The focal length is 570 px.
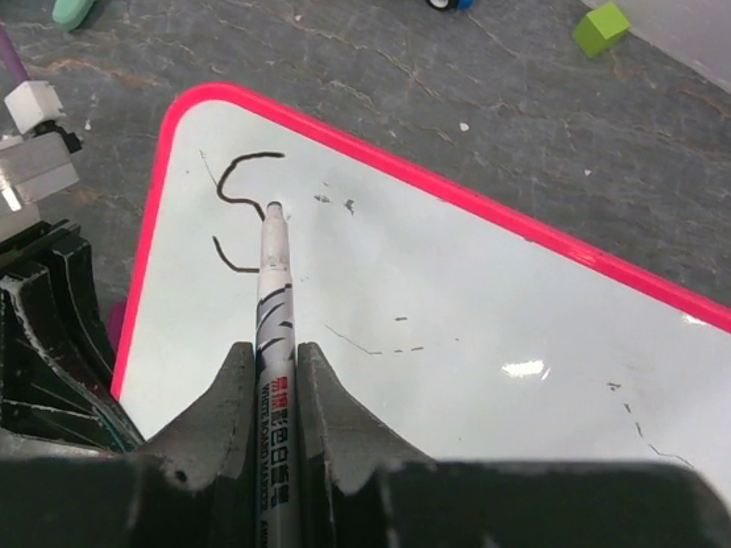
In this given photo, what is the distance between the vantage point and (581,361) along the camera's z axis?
0.207 m

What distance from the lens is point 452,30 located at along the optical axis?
469 mm

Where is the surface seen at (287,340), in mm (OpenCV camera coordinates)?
(-18, 15, 127)

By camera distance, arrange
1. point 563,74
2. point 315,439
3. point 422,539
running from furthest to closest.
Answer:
point 563,74 > point 315,439 > point 422,539

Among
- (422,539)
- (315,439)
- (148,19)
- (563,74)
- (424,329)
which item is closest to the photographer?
(422,539)

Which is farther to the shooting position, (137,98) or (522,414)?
(137,98)

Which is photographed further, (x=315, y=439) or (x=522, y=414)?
(x=522, y=414)

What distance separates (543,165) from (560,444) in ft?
0.918

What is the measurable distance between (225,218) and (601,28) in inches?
14.50

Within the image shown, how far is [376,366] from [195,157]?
10.7cm

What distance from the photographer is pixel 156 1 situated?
445 millimetres

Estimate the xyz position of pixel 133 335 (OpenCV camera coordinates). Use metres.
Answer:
(-0.110, 0.029, 0.256)

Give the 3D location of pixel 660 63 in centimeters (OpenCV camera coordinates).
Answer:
(22.8, -16.4, 48.4)

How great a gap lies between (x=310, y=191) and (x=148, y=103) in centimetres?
28.6

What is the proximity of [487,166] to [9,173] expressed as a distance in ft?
1.104

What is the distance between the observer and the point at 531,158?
0.454 metres

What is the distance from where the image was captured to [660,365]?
20.2 cm

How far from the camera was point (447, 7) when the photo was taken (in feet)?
1.530

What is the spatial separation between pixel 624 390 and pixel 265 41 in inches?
14.57

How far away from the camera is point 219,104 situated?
7.77 inches

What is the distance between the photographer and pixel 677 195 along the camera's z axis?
0.461m

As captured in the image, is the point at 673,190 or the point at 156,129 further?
the point at 673,190

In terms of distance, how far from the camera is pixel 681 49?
48.1 centimetres
